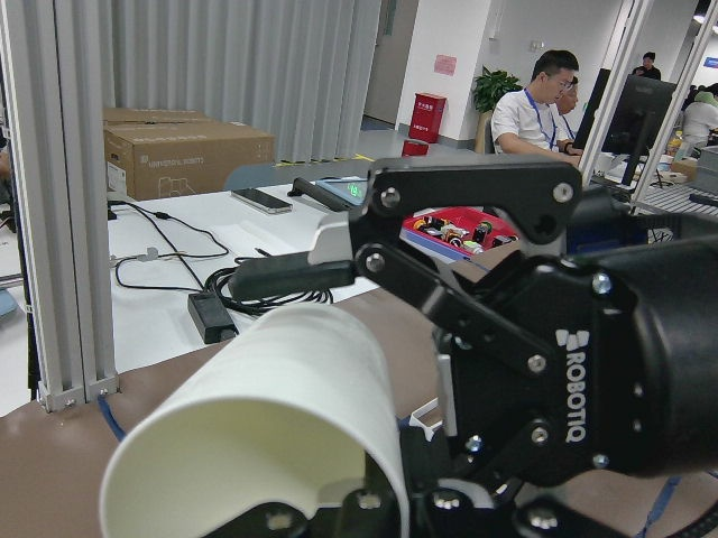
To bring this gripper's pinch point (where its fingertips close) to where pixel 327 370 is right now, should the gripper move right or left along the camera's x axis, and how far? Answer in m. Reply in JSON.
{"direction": "left", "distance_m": 0.021}

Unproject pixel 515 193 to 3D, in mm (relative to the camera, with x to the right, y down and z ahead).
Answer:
(43, -22, 147)

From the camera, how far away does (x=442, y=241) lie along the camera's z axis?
122.8 centimetres

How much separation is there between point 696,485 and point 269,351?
24.23 inches

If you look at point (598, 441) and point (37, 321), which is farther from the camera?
point (37, 321)

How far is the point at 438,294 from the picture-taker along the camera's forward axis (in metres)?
0.151

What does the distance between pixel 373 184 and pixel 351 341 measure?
0.053 meters

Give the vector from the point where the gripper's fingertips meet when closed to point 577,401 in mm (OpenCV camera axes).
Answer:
(56, -16, 5)

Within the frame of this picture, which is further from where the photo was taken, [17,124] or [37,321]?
[37,321]

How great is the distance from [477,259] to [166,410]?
982 millimetres

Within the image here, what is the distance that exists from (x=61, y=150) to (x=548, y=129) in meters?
2.333

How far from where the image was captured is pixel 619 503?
1.713ft

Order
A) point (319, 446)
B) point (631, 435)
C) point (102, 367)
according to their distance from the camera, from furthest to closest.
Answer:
point (102, 367) → point (319, 446) → point (631, 435)

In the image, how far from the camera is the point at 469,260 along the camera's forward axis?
1.047 meters

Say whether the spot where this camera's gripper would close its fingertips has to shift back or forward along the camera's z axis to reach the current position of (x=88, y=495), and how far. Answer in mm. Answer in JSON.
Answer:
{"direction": "forward", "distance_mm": 270}

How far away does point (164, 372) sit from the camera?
0.581m

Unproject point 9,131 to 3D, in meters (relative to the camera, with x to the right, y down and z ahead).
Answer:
(-0.272, -0.108, 0.400)

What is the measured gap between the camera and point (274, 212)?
51.16 inches

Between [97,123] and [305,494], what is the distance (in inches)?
14.44

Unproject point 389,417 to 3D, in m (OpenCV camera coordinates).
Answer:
(0.008, 0.040, 0.141)

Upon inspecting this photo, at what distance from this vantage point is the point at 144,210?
1.188 m

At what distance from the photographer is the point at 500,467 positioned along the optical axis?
6.55 inches

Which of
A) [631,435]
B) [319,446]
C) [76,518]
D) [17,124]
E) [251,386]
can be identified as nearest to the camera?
[251,386]

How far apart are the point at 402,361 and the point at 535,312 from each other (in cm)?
54.2

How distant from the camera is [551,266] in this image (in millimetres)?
156

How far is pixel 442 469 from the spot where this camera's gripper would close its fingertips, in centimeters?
1.4

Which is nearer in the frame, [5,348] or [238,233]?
[5,348]
